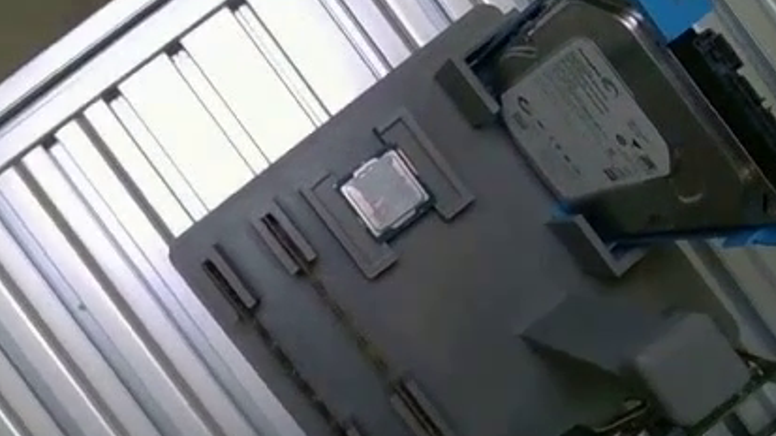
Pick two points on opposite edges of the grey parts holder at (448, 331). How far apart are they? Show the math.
Real size: about 16.7 cm
Edge pixels: (288, 406), (555, 204)
Apparent size = sqrt((555 - 288)^2 + (406 - 204)^2) = 335 px
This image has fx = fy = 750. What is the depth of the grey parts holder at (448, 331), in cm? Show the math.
Distance = focal length * real size / apparent size = 750 * 16.7 / 335 = 37.4 cm
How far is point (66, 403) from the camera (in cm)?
37.7
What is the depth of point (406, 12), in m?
0.37
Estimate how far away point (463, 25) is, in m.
0.37
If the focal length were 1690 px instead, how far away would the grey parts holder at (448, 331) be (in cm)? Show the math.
Distance = focal length * real size / apparent size = 1690 * 16.7 / 335 = 84.2 cm
